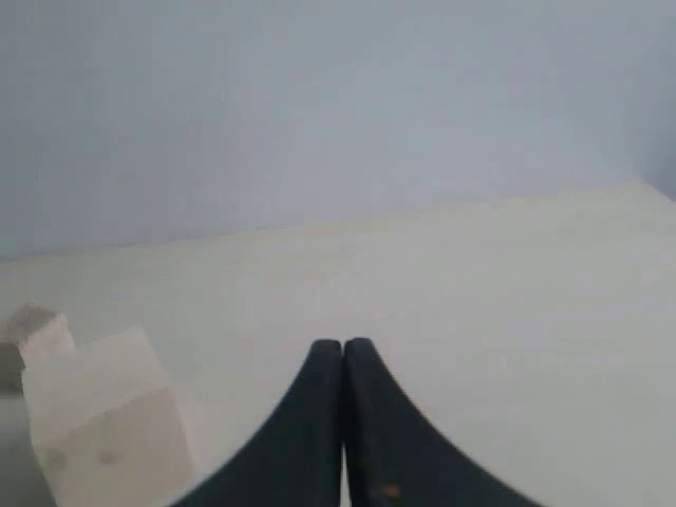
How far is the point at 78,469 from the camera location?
1.015 feet

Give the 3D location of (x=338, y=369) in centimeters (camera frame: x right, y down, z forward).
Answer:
(0.0, 2.6, 10.0)

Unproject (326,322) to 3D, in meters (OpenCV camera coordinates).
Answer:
(-0.009, 0.085, 0.500)

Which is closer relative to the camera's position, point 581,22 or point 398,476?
point 398,476

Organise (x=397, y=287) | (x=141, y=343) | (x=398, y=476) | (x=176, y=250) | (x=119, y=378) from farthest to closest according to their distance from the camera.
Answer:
(x=176, y=250), (x=397, y=287), (x=141, y=343), (x=119, y=378), (x=398, y=476)

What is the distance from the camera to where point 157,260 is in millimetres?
659

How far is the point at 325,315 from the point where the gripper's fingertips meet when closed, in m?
0.395

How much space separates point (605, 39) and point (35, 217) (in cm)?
75.2

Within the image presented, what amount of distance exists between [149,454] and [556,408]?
0.284 meters

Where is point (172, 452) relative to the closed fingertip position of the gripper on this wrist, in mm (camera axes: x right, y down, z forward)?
(-110, 111, 229)

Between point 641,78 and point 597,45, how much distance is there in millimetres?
78

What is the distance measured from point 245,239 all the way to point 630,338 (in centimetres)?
44.7

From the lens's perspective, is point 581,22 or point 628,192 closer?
point 581,22

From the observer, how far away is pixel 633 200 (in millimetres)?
685

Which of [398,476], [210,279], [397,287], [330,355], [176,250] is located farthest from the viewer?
[176,250]

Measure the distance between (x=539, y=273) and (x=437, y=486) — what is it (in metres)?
0.524

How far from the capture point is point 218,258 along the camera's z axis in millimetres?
645

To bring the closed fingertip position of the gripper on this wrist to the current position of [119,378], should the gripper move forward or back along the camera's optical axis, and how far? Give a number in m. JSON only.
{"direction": "forward", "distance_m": 0.214}

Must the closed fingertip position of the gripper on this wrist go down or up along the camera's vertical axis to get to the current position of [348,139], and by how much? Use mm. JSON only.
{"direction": "up", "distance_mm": 154}

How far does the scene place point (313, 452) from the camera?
0.237 ft

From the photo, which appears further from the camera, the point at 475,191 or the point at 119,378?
the point at 475,191

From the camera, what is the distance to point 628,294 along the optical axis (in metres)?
0.503

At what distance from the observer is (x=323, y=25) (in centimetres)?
60.3

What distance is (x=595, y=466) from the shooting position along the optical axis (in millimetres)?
338

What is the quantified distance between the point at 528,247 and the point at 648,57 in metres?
0.288

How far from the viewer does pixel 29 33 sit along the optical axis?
1.934 ft

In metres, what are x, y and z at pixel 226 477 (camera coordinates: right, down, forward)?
(-0.014, 0.031, 0.066)
